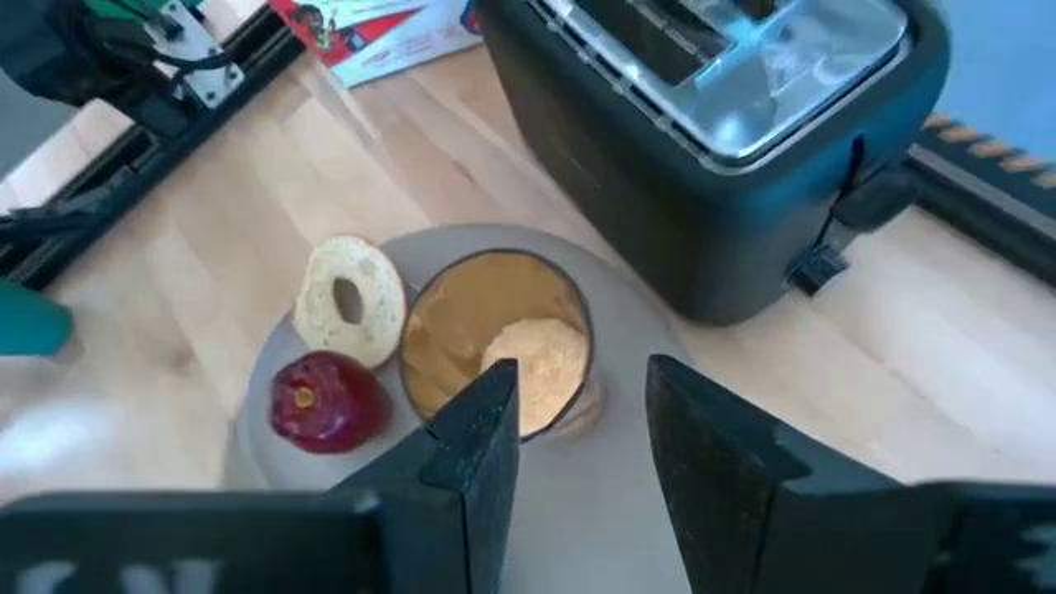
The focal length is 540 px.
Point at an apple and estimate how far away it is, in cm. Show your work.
Location: (327, 393)
Opposite edges: (271, 401), (388, 401)
Span in pixels = 388 − 271 = 117 px
Physical span ≈ 7.5 cm
Distance from the camera = focal length × physical span / span in pixels = 540 × 7.5 / 117 = 34.6 cm
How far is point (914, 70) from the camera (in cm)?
20.6
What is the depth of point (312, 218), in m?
0.489
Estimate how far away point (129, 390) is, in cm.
48.2
